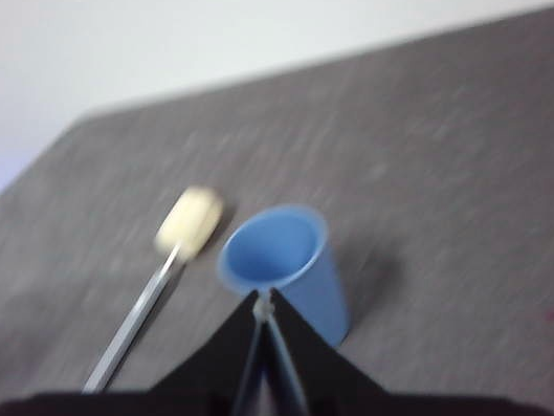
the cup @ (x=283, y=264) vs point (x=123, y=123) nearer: The cup @ (x=283, y=264)
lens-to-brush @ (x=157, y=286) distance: 20 inches
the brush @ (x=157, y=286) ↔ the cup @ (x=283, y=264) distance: 7 inches
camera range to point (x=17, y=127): 43 inches
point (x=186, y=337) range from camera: 18 inches
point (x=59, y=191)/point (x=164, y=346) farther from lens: Point (x=59, y=191)
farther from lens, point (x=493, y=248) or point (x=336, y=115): Point (x=336, y=115)
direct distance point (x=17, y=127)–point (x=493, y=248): 43 inches
